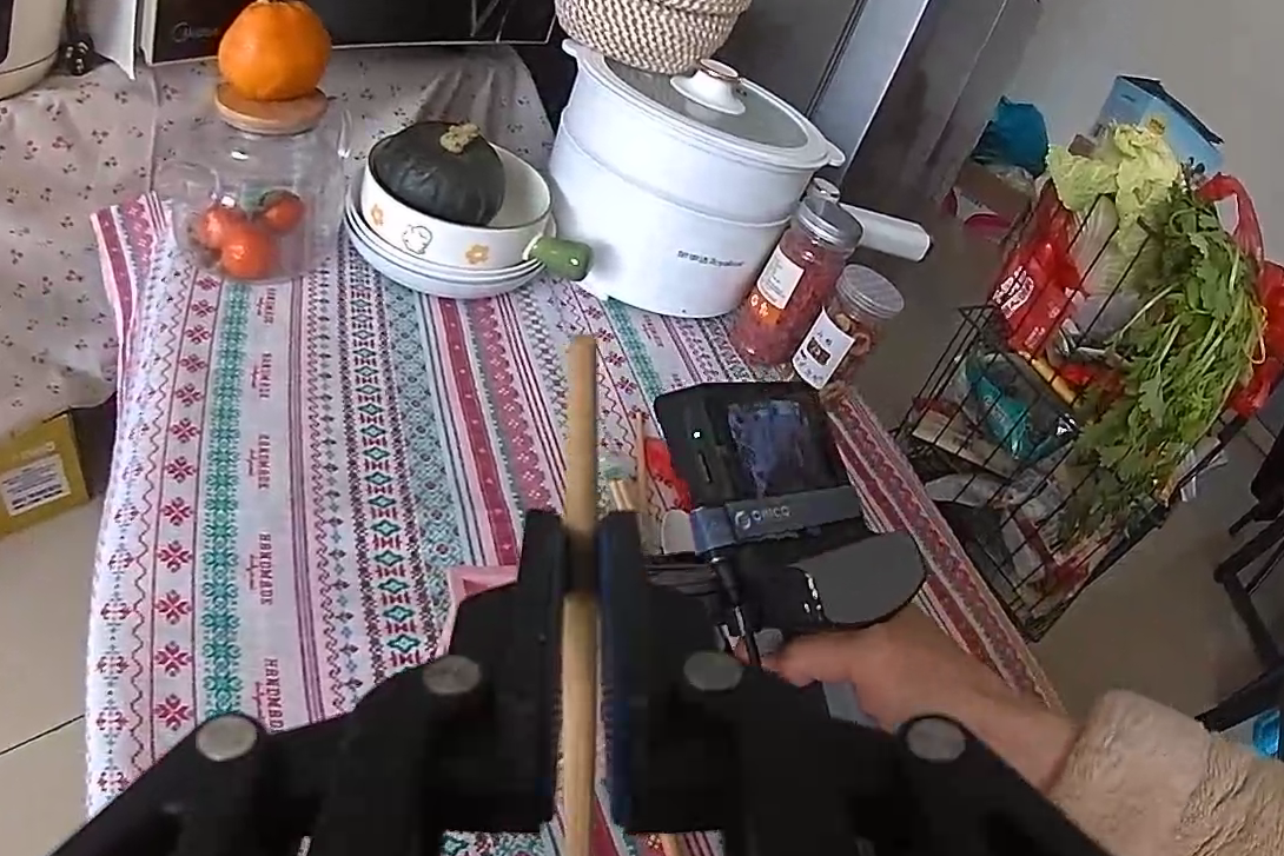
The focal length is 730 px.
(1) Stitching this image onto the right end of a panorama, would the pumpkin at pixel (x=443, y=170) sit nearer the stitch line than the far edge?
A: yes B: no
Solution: A
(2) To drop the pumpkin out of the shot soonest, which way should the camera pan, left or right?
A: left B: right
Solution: B
